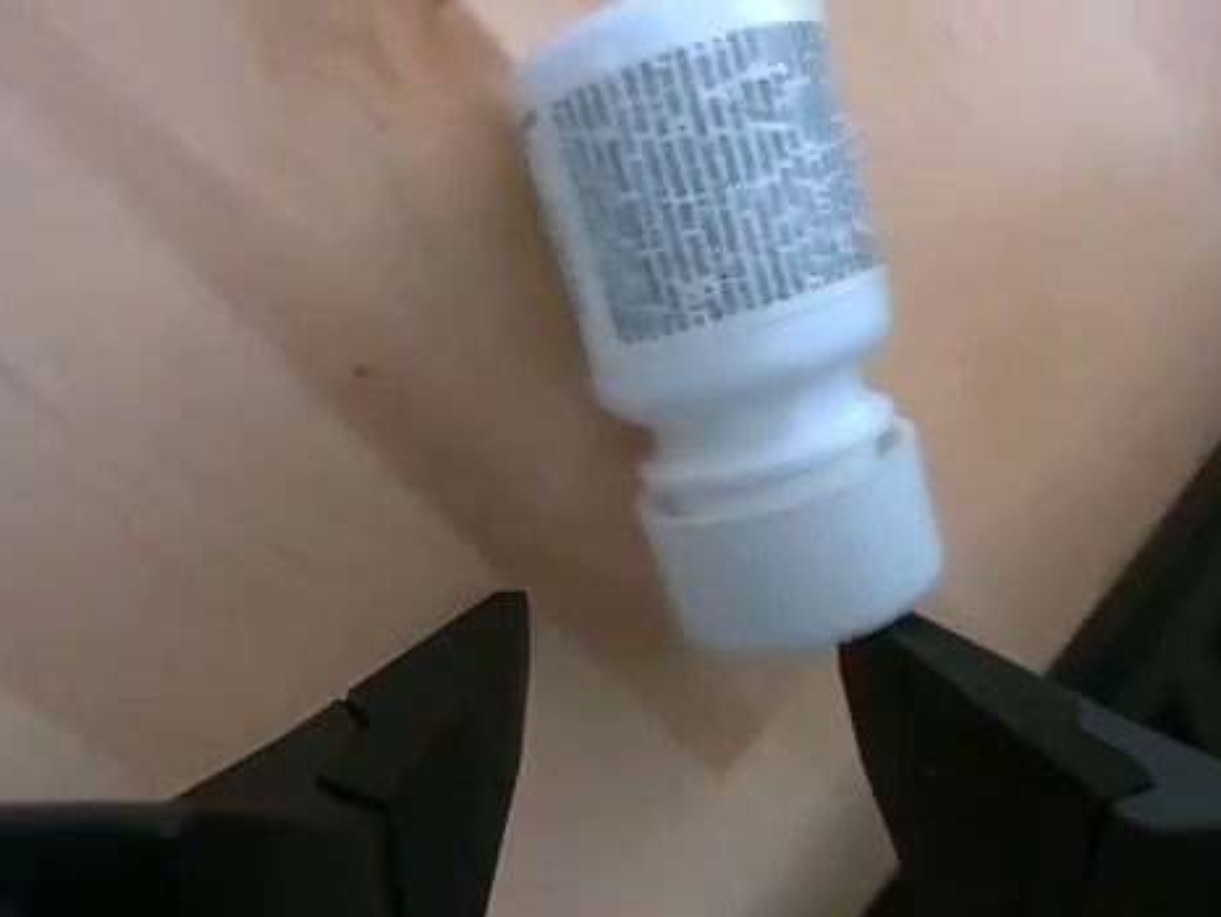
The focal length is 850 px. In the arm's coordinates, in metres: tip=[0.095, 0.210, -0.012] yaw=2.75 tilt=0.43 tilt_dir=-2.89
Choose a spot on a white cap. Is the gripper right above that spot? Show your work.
White cap: pixel (797, 575)
Spot straight below the gripper: (703, 620)
Gap right in the picture ≈ 0.000 m
Gap up in the picture ≈ 0.010 m
Picture right, in the arm's axes = (cos(yaw), sin(yaw)) = (cos(2.75), sin(2.75)) = (-0.924, 0.382)
Picture up, in the arm's axes = (-sin(yaw), cos(yaw)) = (-0.382, -0.924)
Move = gap right × picture right + gap up × picture up = 0.000 × (-0.924, 0.382) + 0.010 × (-0.382, -0.924) = (-0.004, -0.009) m
Goal = tip + move = (0.095, 0.210) + (-0.004, -0.009) = (0.091, 0.201) m
Length of the move = √((-0.004)² + (-0.009)²) = 0.010 m
Lined up (within 0.02 m)? 0.010 < 0.02, so yes
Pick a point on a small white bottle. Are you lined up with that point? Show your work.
Small white bottle: pixel (687, 145)
Spot straight below the gripper: (703, 620)
Gap right in the picture ≈ -0.013 m
Gap up in the picture ≈ 0.052 m
Picture right, in the arm's axes = (cos(yaw), sin(yaw)) = (cos(2.75), sin(2.75)) = (-0.924, 0.382)
Picture up, in the arm's axes = (-sin(yaw), cos(yaw)) = (-0.382, -0.924)
Move = gap right × picture right + gap up × picture up = -0.013 × (-0.924, 0.382) + 0.052 × (-0.382, -0.924) = (-0.008, -0.053) m
Goal = tip + move = (0.095, 0.210) + (-0.008, -0.053) = (0.087, 0.157) m
Length of the move = √((-0.008)² + (-0.053)²) = 0.054 m
Lined up (within 0.02 m)? 0.054 ≥ 0.02, so no
